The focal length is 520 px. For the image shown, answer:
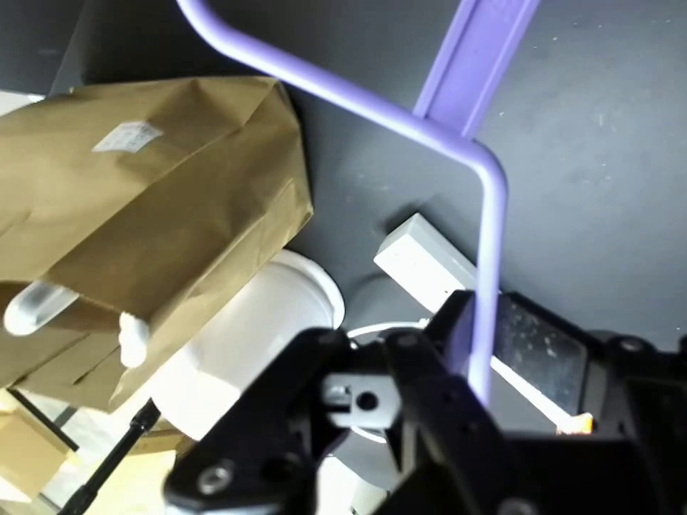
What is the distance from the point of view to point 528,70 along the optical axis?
14.61 inches

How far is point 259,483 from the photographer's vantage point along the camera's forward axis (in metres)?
0.084

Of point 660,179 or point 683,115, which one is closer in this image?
point 683,115

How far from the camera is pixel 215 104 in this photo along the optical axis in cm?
42.7

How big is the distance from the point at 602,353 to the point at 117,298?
9.28 inches

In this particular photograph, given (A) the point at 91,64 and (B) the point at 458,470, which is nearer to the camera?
(B) the point at 458,470

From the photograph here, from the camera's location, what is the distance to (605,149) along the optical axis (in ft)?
1.255

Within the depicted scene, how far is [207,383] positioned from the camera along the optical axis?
0.465m

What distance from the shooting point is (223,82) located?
0.444 meters

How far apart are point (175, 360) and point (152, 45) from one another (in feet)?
0.920

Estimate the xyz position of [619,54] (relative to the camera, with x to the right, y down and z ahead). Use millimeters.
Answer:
(186, -138, 341)

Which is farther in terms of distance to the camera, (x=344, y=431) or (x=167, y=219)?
(x=167, y=219)

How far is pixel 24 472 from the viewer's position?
4.855 ft

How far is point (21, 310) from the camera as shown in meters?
0.296

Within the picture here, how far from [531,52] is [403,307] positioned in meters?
0.295

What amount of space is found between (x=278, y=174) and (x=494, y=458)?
1.159ft

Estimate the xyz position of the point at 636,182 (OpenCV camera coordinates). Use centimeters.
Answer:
(22.6, -5.8, 38.8)
